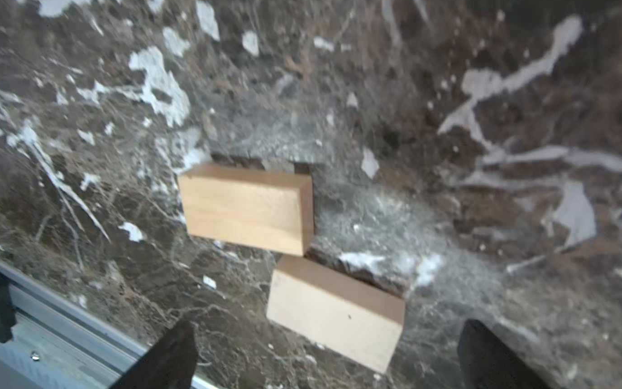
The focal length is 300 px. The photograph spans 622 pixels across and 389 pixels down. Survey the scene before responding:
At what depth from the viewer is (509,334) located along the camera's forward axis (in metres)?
0.13

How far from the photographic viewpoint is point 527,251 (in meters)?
0.11

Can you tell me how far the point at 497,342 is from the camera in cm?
8.4

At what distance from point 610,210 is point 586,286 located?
29 mm

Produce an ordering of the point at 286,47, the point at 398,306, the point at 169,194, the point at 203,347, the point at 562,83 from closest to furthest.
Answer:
the point at 562,83 → the point at 286,47 → the point at 398,306 → the point at 169,194 → the point at 203,347

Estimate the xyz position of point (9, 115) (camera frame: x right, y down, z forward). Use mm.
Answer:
(-184, -46, 192)

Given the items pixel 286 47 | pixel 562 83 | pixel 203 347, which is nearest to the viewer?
pixel 562 83

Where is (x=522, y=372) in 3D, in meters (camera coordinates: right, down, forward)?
(0.050, 0.039, 0.074)

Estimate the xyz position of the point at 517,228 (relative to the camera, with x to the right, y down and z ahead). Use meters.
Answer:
(0.076, 0.011, 0.110)

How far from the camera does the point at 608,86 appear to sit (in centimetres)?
8.4

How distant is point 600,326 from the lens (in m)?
0.11

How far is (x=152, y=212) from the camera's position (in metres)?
0.18

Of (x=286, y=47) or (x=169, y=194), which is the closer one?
(x=286, y=47)

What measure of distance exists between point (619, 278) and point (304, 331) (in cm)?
12.3

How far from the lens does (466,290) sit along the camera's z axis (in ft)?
0.42

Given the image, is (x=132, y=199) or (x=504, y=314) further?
(x=132, y=199)

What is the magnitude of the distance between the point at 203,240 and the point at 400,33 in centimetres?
13.7

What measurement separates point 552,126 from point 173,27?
0.15 metres

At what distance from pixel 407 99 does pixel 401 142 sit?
0.59 inches

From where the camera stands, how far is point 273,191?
0.12 meters

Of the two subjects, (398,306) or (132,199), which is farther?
(132,199)

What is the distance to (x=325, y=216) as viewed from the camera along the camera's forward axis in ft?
0.45

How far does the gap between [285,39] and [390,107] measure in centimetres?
4.7
